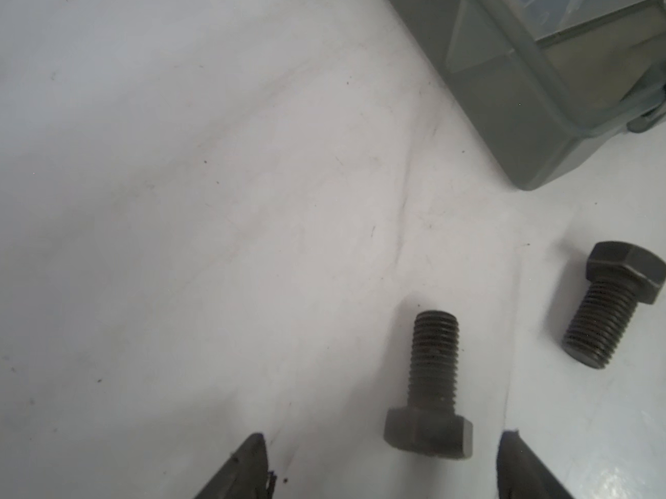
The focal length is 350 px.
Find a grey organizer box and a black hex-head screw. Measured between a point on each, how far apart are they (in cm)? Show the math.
Grey organizer box: pixel (571, 52), depth ≈ 17.1 cm
Black hex-head screw: pixel (626, 271), depth ≈ 11.4 cm
Offset in the image plane ≈ 10.1 cm
Depth offset = 17.1 - 11.4 = 5.7 cm
Total distance = √(offset in the image plane² + depth offset²) = √(10.1² + 5.7²) = 11.6 cm
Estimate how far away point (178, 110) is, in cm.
14.7
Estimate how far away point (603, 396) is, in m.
0.122
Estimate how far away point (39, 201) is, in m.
0.130
